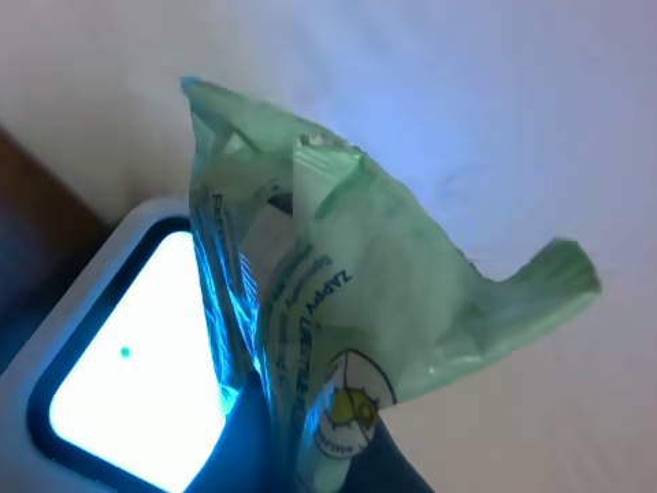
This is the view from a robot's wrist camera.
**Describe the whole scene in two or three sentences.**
A crumpled pale green plastic wrapper with dark printing and a round yellow logo is in the middle of the picture, at the dark tips of a gripper. To its left is a brightly glowing white panel with a dark border and a pale casing. The background is a plain, pale, blurry surface with a bluish tint, and there is a dark brown area at the left edge.

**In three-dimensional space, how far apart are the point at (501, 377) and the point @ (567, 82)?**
The actual distance between the point at (501, 377) and the point @ (567, 82) is close to 7.0 inches.

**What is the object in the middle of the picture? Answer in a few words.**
A crumpled green plastic wrapper

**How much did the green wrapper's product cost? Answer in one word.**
Unknown

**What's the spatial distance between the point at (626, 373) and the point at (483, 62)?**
Between the point at (626, 373) and the point at (483, 62), the distance is 7.9 inches.

